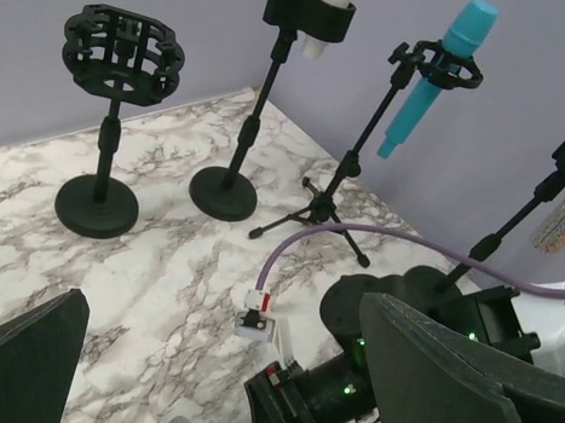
In the actual world, the spot at pixel (107, 10) is how far from the spot at pixel (463, 329)?
0.400 m
How much further away from here is the spot at pixel (317, 335) than the spot at pixel (107, 10)?
0.228 m
depth from camera for the spot at pixel (10, 375)
0.094 m
Is the spot at pixel (4, 53) at less than 1 m from the camera? True or false?
true
Hey, which is nearer the camera, the spot at pixel (94, 341) or the spot at pixel (109, 230)?
the spot at pixel (94, 341)
how far away is the spot at pixel (463, 329) from the camera in this shot
0.385 m
What's the straight distance from the spot at pixel (109, 230) over to the spot at pixel (4, 53)?
0.253 m
If you measured straight from the spot at pixel (94, 341) to the spot at pixel (10, 375) with a ruler, what would you get?
0.454 m
